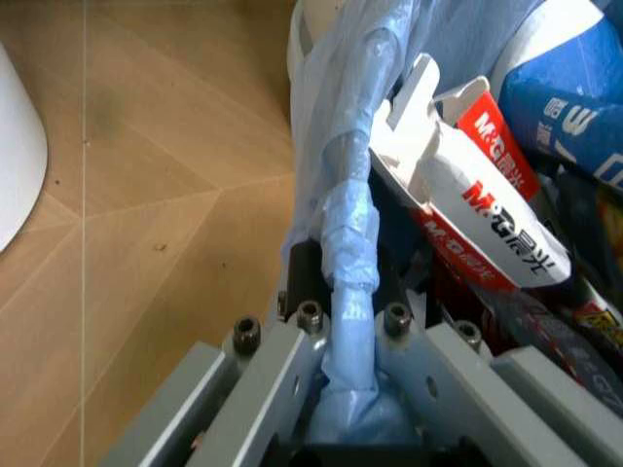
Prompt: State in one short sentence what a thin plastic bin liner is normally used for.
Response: It is used to line a bin and collect rubbish for disposal.

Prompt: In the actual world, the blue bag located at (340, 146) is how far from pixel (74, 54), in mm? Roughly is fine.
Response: 687 millimetres

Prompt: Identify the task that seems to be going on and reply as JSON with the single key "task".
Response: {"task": "gripping the edge of a plastic bag filled with discarded packaging"}

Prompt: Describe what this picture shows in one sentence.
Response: A gripper holds the bunched edge of a translucent blue plastic bag that contains empty packaging, including red-and-white M&G boxes, above a wood-patterned floor.

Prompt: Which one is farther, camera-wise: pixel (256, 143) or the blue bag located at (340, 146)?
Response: pixel (256, 143)

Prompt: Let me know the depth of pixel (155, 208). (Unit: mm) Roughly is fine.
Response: 480 millimetres

